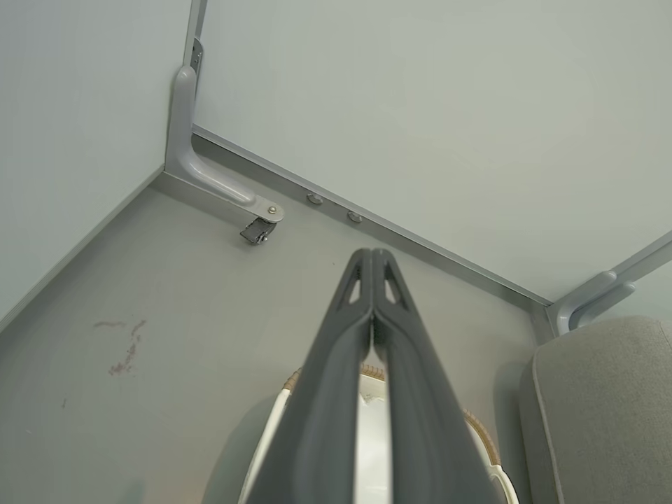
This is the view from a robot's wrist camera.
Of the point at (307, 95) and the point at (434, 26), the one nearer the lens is the point at (434, 26).
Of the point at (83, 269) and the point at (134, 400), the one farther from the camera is the point at (83, 269).
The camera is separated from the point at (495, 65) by 0.49 meters.
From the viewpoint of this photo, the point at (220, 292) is 0.57 meters away.
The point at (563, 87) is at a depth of 0.49 meters.
